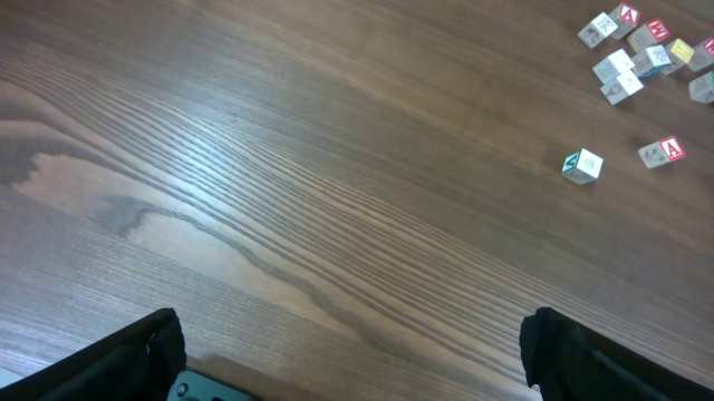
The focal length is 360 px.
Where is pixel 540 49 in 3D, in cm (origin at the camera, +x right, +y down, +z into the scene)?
(26.0, -21.6, 51.2)

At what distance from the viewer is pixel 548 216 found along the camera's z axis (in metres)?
0.448

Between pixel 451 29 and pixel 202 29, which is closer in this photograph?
pixel 202 29

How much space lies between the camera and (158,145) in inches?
15.70

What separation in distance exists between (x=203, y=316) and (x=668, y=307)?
54.4 cm

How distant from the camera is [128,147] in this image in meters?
0.393

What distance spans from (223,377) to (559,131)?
19.58 inches

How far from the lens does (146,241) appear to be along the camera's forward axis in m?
0.372

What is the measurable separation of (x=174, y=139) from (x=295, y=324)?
243 mm

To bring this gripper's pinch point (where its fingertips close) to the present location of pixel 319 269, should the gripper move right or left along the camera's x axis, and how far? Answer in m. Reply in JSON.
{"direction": "left", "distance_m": 0.040}

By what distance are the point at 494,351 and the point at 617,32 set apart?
49.2 centimetres

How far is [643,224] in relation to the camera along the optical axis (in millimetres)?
465

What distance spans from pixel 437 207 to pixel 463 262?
6.9cm

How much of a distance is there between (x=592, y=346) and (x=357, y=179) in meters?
0.359

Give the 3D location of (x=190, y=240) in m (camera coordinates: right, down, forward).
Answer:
(-0.176, 0.041, 0.379)

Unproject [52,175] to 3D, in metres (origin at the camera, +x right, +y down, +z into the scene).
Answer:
(-0.319, -0.027, 0.375)

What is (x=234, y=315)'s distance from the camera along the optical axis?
0.367 meters

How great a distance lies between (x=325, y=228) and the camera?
40.3 centimetres

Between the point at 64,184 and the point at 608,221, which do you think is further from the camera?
the point at 608,221

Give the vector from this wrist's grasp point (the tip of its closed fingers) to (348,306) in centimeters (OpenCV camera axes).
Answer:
(-0.9, 7.9, 29.1)

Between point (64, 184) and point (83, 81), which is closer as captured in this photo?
point (64, 184)

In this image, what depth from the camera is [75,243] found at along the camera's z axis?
36.2 cm

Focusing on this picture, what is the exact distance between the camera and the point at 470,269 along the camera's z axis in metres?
0.416

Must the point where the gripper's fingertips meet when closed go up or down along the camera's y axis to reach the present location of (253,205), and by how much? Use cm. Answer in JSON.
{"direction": "up", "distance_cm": 2.9}

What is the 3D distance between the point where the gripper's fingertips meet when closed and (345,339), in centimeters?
30.3

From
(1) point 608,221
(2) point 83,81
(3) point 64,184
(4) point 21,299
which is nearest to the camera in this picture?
(4) point 21,299

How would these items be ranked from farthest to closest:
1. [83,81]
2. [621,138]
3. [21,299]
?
[621,138] > [83,81] > [21,299]
